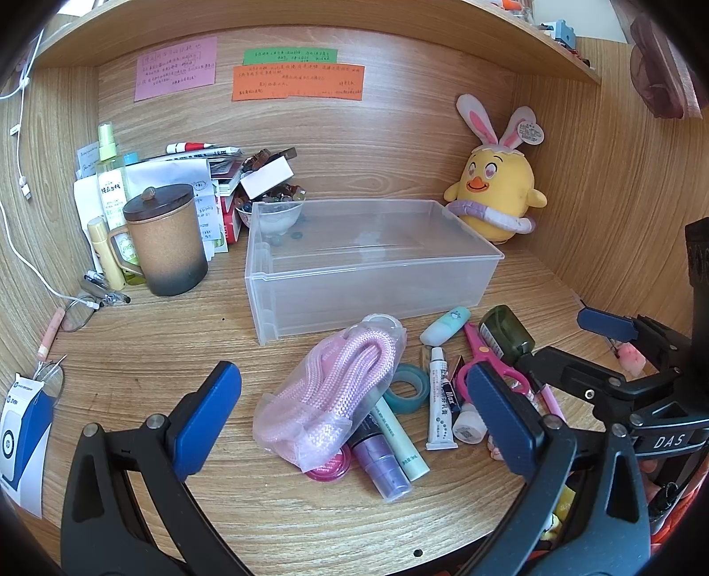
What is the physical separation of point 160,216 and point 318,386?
0.739 ft

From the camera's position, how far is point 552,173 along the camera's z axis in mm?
360

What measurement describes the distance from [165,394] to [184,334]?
0.237ft

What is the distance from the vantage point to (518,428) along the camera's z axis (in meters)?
0.06

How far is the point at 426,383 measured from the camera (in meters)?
0.20

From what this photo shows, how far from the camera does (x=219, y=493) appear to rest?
0.13 meters

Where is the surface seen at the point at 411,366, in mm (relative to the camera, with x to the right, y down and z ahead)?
(47, 66, 214)

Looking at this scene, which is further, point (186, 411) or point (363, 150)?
point (363, 150)

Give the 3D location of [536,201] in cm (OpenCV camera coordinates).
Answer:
(28.1, -13.1, 33.7)

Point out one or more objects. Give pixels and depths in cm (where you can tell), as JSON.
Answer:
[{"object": "small bowl", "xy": [275, 219], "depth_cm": 33.5}, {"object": "yellow plush chick", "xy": [494, 195], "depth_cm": 38.0}, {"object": "clear plastic bin", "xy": [372, 262]}, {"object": "brown lidded mug", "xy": [164, 239], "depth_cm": 23.3}, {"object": "teal tape roll", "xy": [408, 388], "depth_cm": 21.6}]

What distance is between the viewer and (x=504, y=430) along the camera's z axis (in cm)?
6.9

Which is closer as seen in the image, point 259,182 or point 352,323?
point 352,323

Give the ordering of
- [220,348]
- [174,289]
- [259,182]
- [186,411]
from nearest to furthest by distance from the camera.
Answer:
1. [186,411]
2. [220,348]
3. [174,289]
4. [259,182]

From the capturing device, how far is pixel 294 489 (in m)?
0.14

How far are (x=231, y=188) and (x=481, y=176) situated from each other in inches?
15.39

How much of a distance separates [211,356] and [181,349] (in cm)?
3.6

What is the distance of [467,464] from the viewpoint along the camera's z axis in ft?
0.52

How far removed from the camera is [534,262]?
420 millimetres
